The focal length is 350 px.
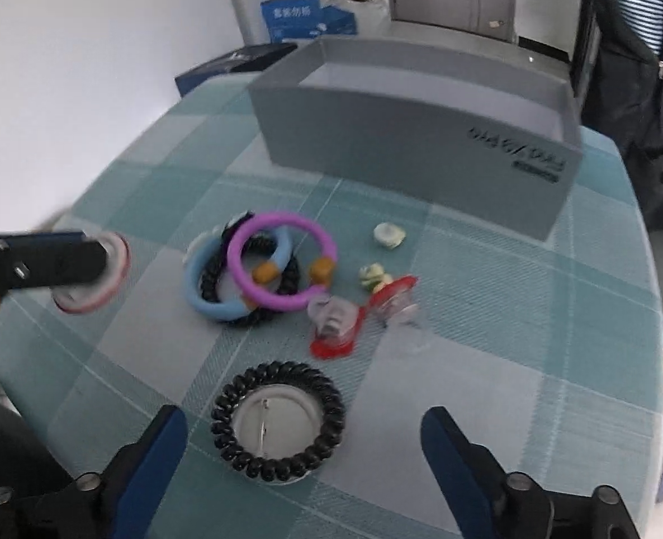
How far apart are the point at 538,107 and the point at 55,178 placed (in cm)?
105.5

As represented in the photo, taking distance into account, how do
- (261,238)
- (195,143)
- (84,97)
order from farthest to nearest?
(84,97) → (195,143) → (261,238)

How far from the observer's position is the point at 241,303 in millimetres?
145

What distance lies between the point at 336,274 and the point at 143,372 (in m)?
0.109

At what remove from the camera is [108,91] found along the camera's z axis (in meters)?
0.756

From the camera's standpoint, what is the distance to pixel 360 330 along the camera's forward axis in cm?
15.0

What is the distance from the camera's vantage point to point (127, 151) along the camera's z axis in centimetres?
28.0

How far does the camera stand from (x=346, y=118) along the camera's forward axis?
0.560ft

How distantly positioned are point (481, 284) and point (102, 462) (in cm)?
20.4

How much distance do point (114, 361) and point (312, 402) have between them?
0.362 feet

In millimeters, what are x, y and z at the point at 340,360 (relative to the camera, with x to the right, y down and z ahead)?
(4, 39, 143)

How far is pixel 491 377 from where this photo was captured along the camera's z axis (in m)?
0.129

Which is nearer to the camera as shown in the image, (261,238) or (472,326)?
(472,326)

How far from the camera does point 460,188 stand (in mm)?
172

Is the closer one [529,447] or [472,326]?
[529,447]

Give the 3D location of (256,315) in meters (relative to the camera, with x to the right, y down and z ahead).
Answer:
(-0.034, 0.021, 0.152)

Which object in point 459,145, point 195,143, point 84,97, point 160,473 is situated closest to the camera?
point 160,473

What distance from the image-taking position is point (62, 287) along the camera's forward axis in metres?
0.101

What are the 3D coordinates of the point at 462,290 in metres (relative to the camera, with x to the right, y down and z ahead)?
(0.062, 0.009, 0.155)

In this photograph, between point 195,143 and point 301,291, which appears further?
point 195,143

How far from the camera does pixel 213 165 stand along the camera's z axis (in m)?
0.239

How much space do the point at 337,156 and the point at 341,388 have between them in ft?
0.427

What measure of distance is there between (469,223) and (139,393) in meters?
0.193
